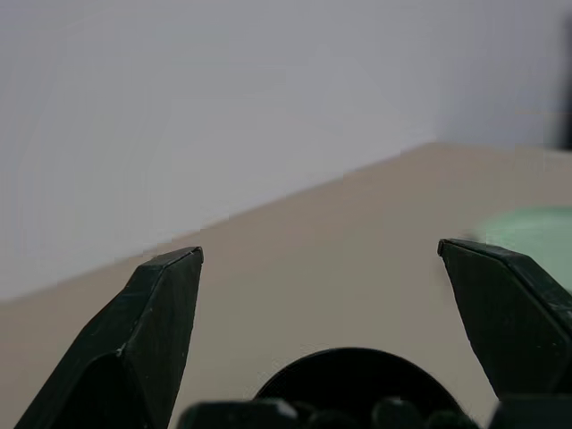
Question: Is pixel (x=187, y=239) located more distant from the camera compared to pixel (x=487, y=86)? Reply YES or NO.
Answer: NO

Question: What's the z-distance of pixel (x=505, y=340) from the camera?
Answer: approximately 2.9 in

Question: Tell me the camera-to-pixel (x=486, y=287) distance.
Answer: approximately 3.2 in

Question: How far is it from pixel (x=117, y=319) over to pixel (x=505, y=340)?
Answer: approximately 3.1 in

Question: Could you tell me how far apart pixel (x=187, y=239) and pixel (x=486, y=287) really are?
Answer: approximately 20.9 in

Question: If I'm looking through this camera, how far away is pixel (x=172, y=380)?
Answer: approximately 3.0 in

